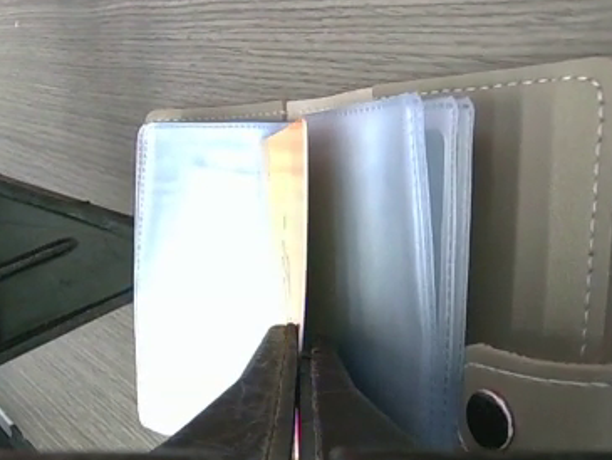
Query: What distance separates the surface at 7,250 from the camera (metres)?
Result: It's 0.191 metres away.
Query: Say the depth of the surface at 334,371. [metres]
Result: 0.115 metres or so.
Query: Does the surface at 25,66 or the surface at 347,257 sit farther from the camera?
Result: It's the surface at 25,66.
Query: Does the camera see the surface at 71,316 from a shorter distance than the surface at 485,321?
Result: Nope
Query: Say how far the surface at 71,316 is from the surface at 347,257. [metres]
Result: I'd say 0.104 metres.
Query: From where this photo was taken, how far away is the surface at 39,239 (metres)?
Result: I'd say 0.194 metres.
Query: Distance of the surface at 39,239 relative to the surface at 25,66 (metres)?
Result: About 0.157 metres apart.
